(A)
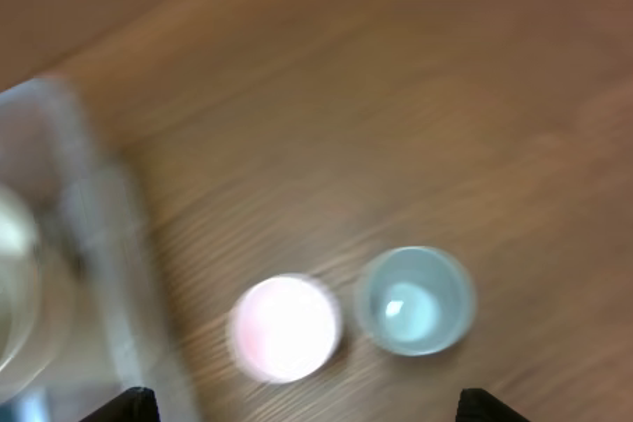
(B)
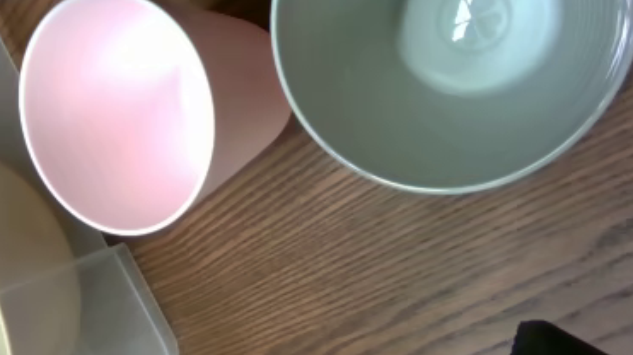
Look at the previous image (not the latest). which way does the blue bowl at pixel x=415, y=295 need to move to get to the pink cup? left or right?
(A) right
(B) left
B

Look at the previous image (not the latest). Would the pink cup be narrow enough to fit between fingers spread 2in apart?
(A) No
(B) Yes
A

